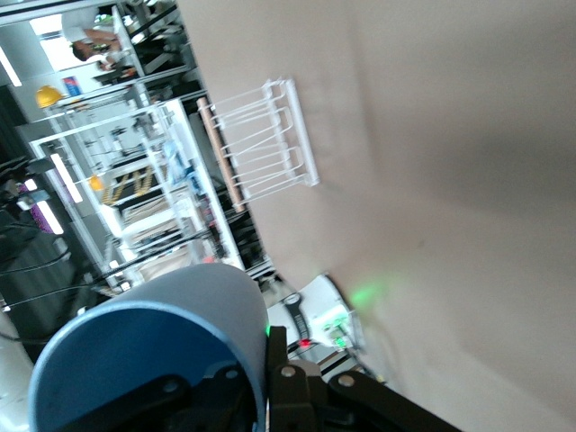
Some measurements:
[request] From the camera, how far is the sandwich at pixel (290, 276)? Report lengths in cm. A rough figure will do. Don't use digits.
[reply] sandwich not visible
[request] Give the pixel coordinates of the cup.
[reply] (172, 342)
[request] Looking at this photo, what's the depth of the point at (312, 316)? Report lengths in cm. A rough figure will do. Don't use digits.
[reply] one hundred centimetres
